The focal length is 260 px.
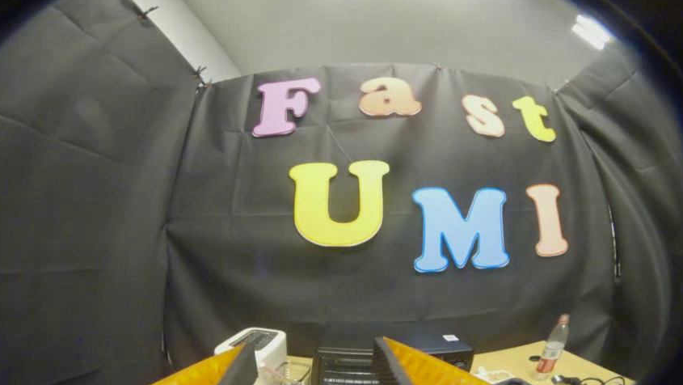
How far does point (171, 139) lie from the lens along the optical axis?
3.086 feet

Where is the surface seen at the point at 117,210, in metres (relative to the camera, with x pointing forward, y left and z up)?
(0.607, 0.718, -0.034)

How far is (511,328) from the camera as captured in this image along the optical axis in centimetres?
66.8

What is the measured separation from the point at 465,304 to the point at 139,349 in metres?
1.136

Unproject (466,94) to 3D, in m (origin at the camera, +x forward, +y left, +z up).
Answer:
(1.055, -0.605, 0.549)

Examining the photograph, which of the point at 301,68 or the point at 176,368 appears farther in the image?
the point at 301,68

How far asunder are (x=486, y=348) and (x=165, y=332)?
1.250 metres

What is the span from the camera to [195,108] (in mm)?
1116

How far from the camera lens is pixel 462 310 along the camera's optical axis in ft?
2.342

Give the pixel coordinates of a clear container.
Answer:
[290,382]

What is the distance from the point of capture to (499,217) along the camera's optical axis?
0.830 m

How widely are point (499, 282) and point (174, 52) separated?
1893mm

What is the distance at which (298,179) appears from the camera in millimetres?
924

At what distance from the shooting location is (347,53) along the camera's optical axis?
217.0 cm

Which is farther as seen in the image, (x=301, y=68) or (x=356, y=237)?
(x=301, y=68)

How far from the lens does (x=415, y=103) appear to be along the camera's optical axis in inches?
40.99

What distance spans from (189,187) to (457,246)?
1058mm

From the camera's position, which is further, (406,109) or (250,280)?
(406,109)
